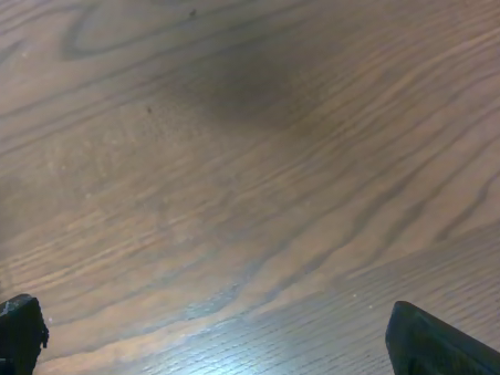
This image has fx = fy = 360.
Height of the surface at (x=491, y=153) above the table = 0.0cm
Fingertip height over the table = 17.5cm
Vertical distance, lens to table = 27.2cm
